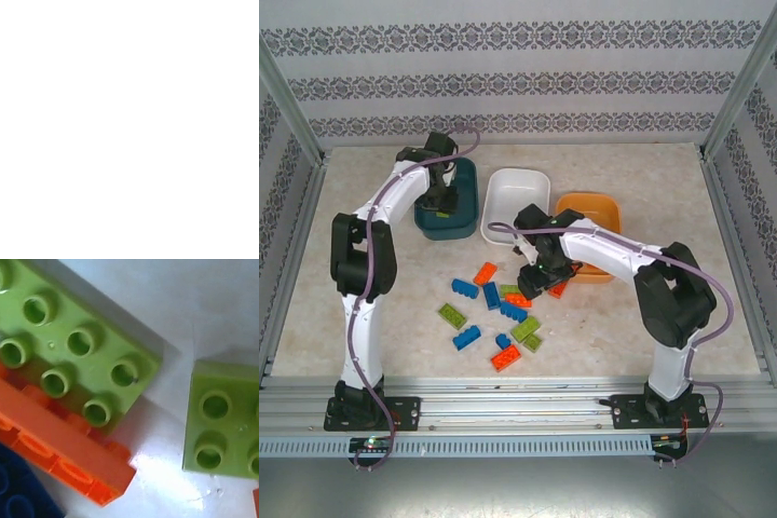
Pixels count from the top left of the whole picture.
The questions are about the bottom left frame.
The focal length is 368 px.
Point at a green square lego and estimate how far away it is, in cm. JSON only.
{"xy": [242, 421], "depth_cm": 10.7}
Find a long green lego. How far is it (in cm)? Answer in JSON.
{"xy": [52, 336], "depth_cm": 11.4}
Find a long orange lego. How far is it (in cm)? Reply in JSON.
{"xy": [33, 430], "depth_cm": 10.6}
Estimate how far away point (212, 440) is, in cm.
10.9
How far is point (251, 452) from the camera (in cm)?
10.7
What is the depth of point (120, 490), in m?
0.111
